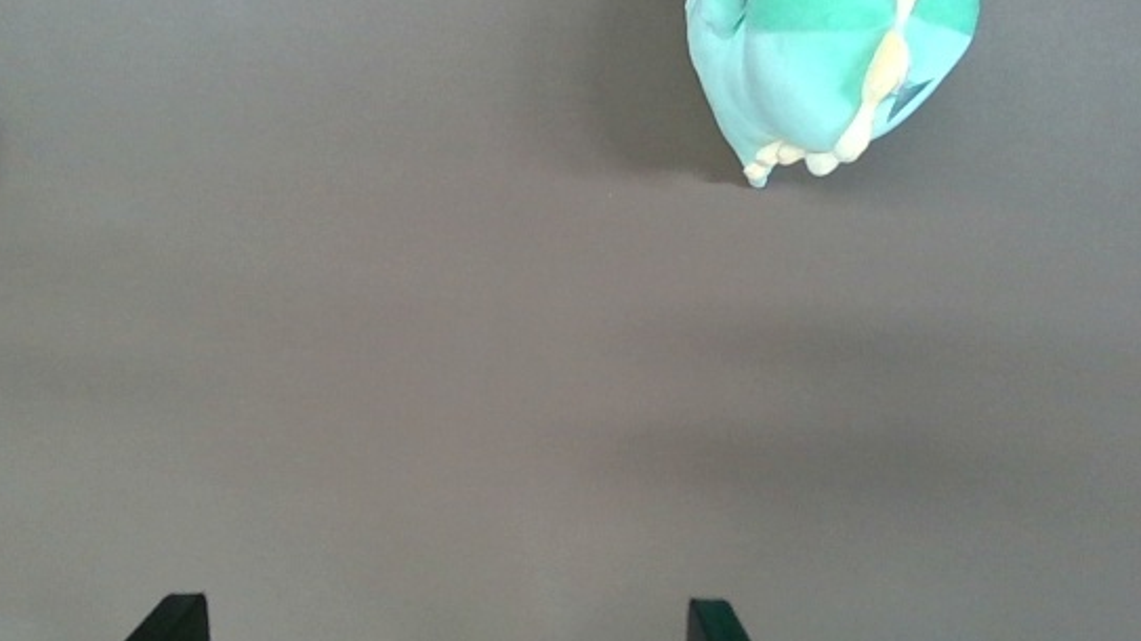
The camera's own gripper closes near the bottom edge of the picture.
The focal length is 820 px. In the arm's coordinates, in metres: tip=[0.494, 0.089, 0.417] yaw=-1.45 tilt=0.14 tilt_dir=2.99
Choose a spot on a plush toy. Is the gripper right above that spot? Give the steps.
Plush toy: pixel (824, 45)
Where the gripper would land: (510, 258)
Error right in the image ~ 0.150 m
Error up in the image ~ 0.127 m
Image right, in the arm's axes = (cos(yaw), sin(yaw)) = (cos(-1.45), sin(-1.45)) = (0.121, -0.993)
Image up, in the arm's axes = (-sin(yaw), cos(yaw)) = (0.993, 0.121)
Move = error right * image right + error up * image up = 0.150 * (0.121, -0.993) + 0.127 * (0.993, 0.121) = (0.144, -0.134) m
Goal = tip + move = (0.494, 0.089) + (0.144, -0.134) = (0.638, -0.045) m
Length of the move = sqrt(0.144**2 + (-0.134)**2) = 0.197 m
Lined up (within 0.02 m)? 0.197 >= 0.02, so no
